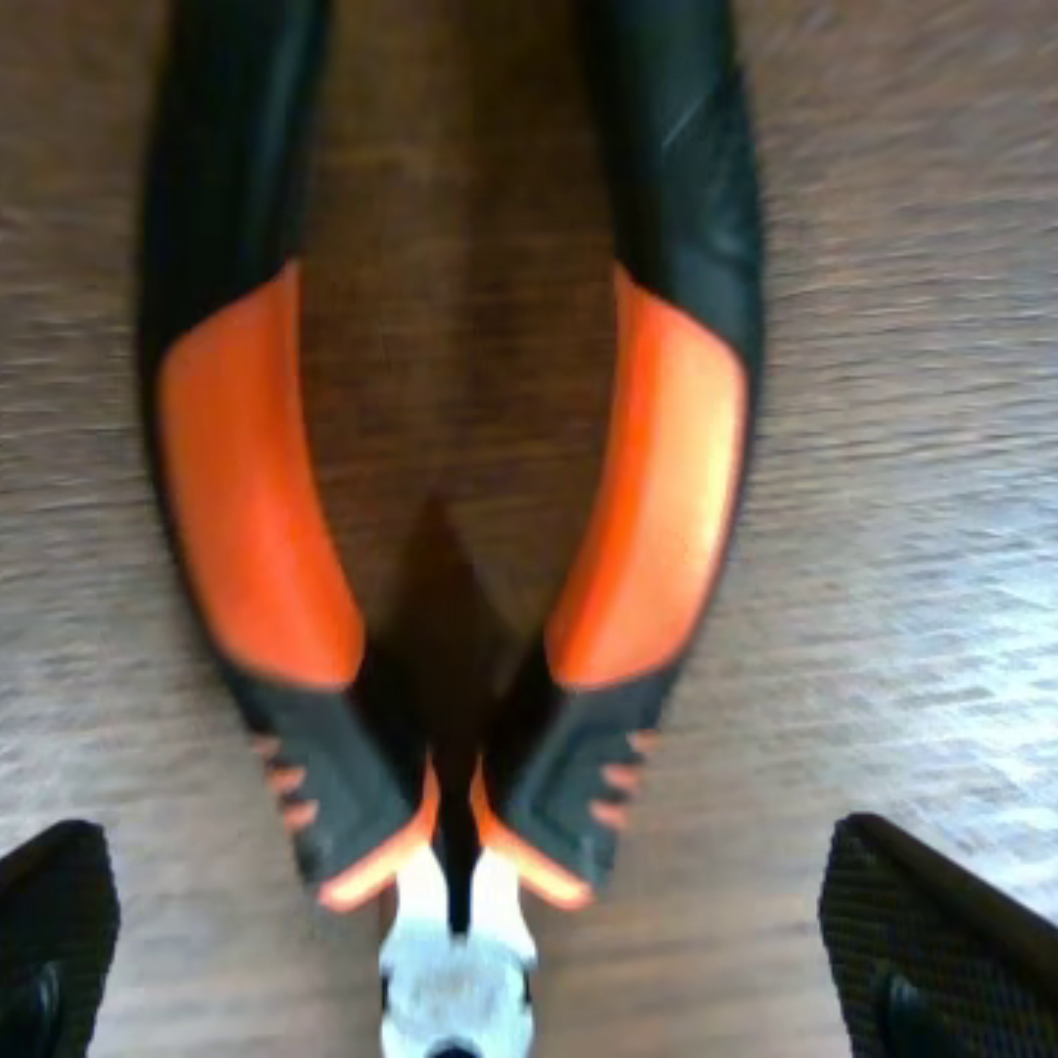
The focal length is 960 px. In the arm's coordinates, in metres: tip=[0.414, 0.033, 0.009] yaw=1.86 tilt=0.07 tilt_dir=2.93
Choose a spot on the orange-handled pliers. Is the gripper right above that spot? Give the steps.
Orange-handled pliers: pixel (307, 674)
Going straight down, the gripper lands at: (462, 817)
Gap right in the picture ≈ -0.015 m
Gap up in the picture ≈ 0.020 m
Picture right, in the arm's axes = (cos(yaw), sin(yaw)) = (cos(1.86), sin(1.86)) = (-0.285, 0.958)
Picture up, in the arm's axes = (-sin(yaw), cos(yaw)) = (-0.958, -0.285)
Move = gap right × picture right + gap up × picture up = -0.015 × (-0.285, 0.958) + 0.020 × (-0.958, -0.285) = (-0.015, -0.020) m
New position = tip + move = (0.414, 0.033) + (-0.015, -0.020) = (0.399, 0.013) m
Distance to move = √((-0.015)² + (-0.020)²) = 0.025 m
Lined up (within 0.02 m)? 0.025 ≥ 0.02, so no
